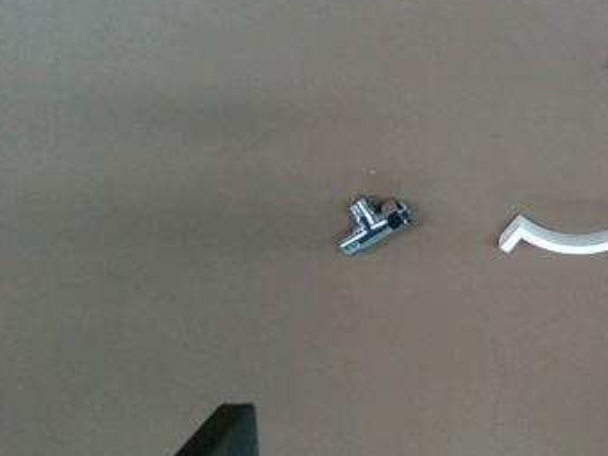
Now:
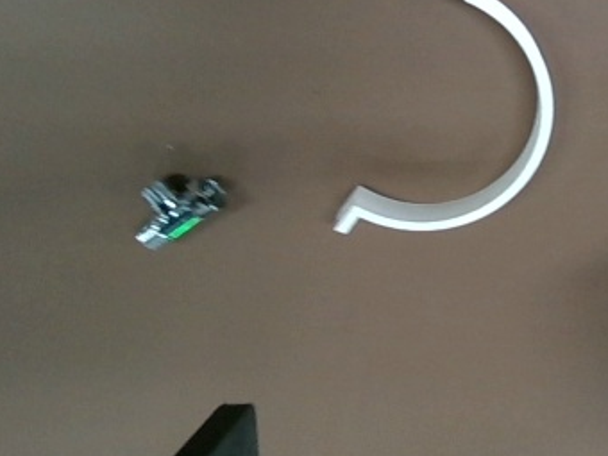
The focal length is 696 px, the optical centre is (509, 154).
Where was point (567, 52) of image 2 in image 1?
out of view
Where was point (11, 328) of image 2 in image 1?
[216, 319]
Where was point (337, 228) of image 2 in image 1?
[501, 246]
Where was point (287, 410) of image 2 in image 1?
[429, 416]
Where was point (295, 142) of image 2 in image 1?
[473, 175]
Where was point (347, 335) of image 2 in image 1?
[491, 348]
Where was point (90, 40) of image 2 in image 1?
[329, 83]
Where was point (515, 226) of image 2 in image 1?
out of view
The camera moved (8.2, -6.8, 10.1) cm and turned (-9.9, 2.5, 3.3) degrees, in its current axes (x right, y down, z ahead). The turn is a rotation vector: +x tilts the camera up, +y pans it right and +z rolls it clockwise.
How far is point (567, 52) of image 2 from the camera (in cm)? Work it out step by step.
In image 1: out of view, so can't triangulate
Estimated depth ≈ 43.3 cm
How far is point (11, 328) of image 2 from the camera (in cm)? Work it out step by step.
In image 1: (216, 319)
Lens distortion: too large to triangulate
Estimated depth ≈ 47.3 cm
